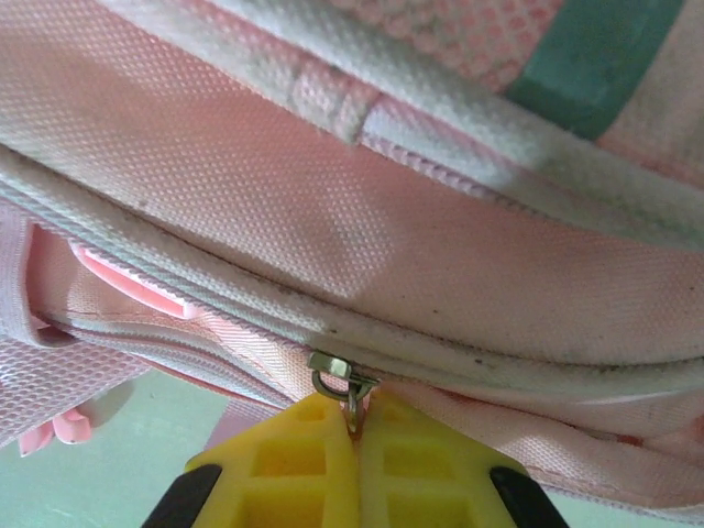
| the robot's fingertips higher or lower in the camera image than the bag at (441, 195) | lower |
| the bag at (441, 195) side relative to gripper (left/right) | right |
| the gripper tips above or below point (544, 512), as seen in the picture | above |
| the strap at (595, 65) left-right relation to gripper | right |
